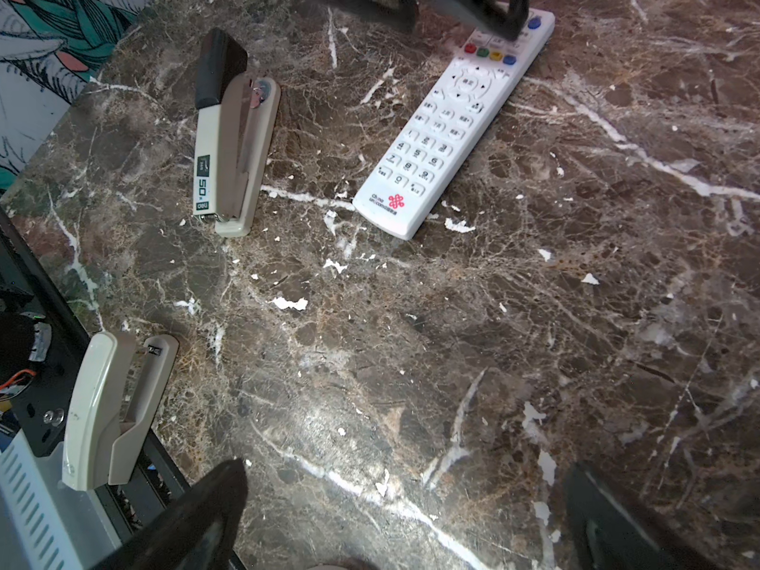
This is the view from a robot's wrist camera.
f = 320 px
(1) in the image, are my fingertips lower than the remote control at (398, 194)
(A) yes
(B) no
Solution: A
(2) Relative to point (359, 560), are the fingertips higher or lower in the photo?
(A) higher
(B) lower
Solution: A
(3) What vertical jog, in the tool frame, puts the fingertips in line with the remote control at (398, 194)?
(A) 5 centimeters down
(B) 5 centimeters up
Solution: B
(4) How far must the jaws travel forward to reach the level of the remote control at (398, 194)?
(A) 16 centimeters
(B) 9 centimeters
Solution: A
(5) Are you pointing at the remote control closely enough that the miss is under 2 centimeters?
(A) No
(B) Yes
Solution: A
